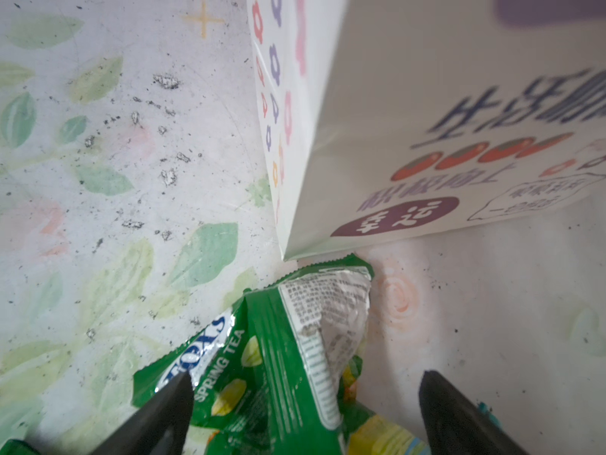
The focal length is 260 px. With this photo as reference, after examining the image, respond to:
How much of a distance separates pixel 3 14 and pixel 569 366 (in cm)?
46.7

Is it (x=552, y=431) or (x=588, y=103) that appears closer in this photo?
(x=588, y=103)

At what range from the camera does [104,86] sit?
186mm

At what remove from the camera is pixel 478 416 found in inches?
2.56

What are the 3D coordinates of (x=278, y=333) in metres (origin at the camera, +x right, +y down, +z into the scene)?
(-0.009, 0.038, 0.096)

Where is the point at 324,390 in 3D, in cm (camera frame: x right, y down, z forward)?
(0.7, 5.3, 8.6)

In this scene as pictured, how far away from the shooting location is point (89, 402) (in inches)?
5.47

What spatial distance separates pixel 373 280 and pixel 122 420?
0.168 metres

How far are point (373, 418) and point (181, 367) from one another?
0.094m

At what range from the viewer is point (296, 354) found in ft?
0.299

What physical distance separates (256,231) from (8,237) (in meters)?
0.146

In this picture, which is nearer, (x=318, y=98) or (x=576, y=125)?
(x=318, y=98)

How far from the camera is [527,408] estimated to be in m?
0.167

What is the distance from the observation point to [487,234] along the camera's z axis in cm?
19.5

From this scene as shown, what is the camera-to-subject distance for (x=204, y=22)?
0.687 ft

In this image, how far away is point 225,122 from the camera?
19.1 cm

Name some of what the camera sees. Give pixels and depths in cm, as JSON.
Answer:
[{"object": "green snack packet", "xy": [285, 354], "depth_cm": 9.1}]

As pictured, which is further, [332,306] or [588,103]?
[332,306]
